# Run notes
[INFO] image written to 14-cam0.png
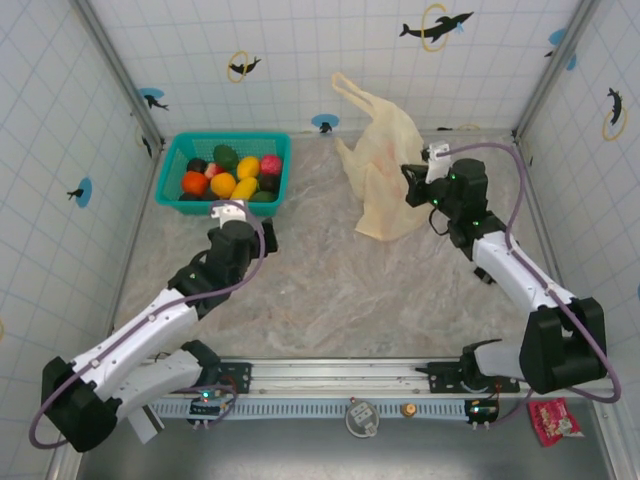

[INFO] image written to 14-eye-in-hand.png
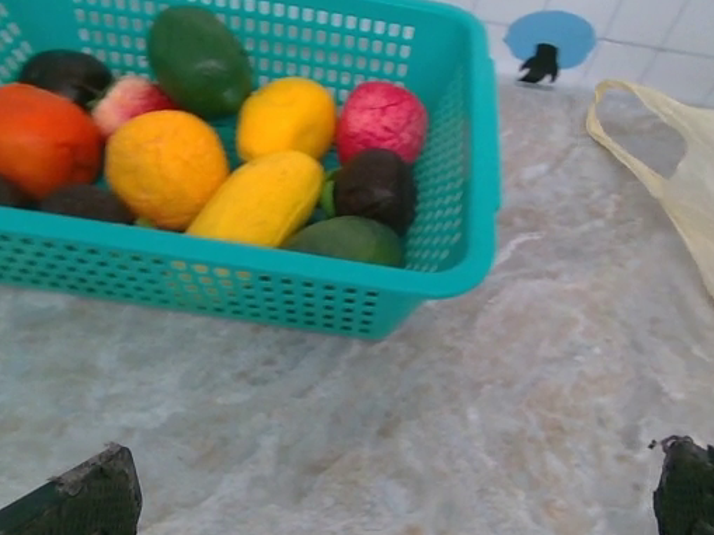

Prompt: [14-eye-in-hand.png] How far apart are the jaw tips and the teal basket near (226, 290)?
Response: 21.9 centimetres.

